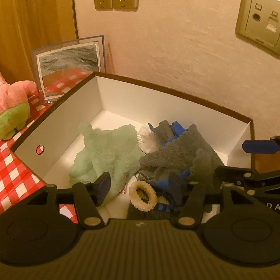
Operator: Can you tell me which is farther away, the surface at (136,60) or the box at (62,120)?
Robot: The surface at (136,60)
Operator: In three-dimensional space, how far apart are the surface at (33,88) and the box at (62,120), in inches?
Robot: 8.5 inches
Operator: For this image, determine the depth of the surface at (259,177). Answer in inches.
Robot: 4.3 inches
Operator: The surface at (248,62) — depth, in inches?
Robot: 7.5 inches
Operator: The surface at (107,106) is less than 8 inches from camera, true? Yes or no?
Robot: No
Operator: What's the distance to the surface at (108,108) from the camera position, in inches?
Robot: 15.9 inches
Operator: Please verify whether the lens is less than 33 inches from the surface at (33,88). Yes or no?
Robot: Yes
